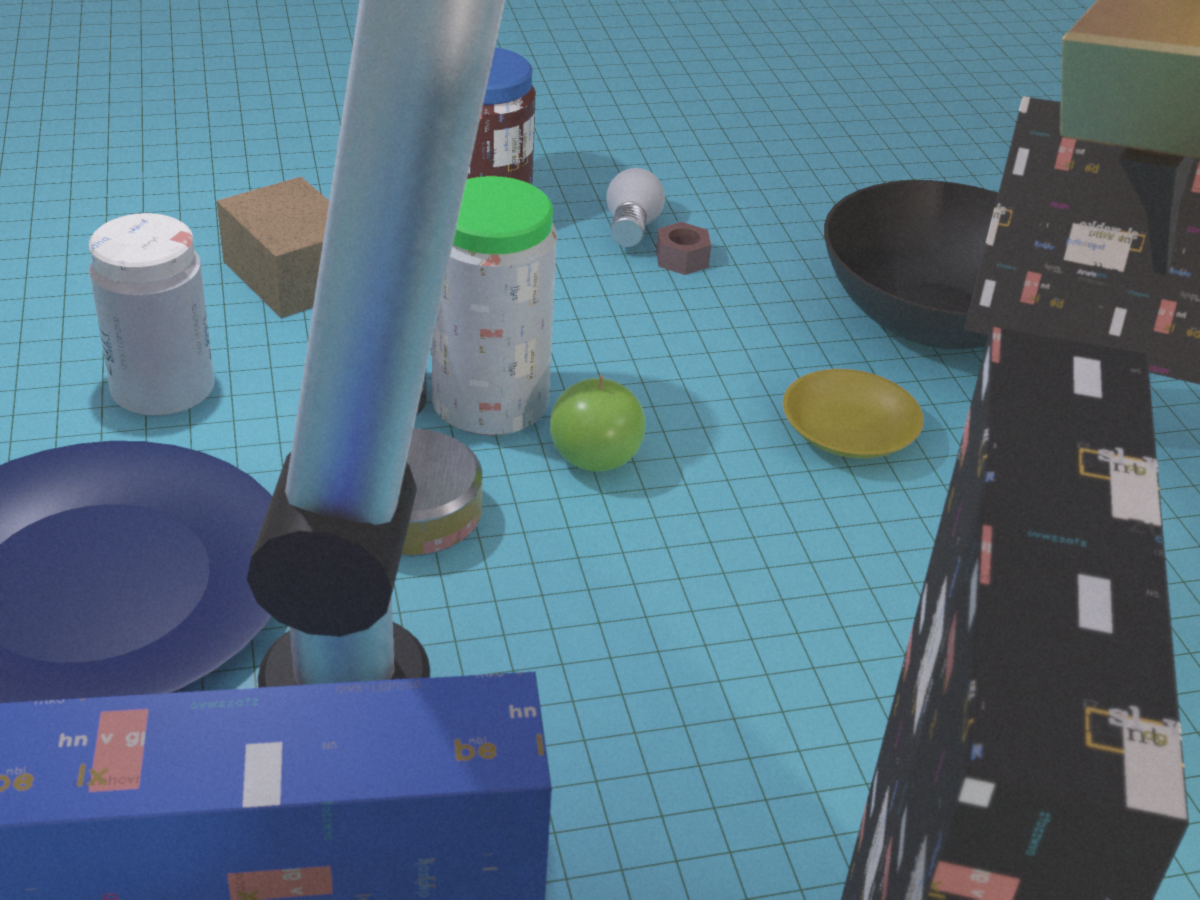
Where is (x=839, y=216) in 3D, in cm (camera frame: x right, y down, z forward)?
(17.7, -17.3, 113.7)

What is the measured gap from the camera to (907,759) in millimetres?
523

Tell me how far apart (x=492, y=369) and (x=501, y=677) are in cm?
36.9

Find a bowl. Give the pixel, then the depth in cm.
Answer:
(913,256), 117.6 cm

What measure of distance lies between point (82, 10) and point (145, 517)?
0.755 m

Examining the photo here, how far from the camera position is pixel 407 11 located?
538mm

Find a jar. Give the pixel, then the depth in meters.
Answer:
(496, 310), 0.928 meters

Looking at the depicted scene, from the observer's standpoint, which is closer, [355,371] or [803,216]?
[355,371]

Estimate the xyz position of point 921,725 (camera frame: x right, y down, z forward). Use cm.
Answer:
(10.4, 8.9, 49.7)

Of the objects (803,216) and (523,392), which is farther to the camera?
(803,216)

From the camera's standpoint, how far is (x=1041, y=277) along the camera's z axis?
62.2 cm

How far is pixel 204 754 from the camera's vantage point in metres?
0.577

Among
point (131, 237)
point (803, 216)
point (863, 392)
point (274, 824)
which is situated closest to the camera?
point (274, 824)

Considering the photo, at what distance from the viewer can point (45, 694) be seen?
31.08 inches

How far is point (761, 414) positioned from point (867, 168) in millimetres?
373

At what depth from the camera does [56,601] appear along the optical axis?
0.853m

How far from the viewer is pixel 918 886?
1.383 ft

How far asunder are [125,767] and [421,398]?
46.5 centimetres

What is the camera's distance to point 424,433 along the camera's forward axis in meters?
0.938
